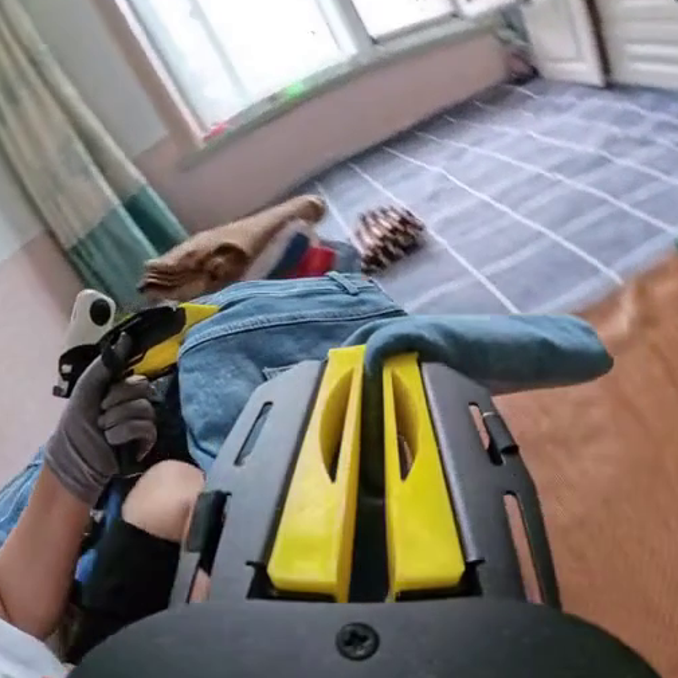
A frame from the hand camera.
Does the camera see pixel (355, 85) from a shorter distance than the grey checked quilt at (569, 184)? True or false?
false
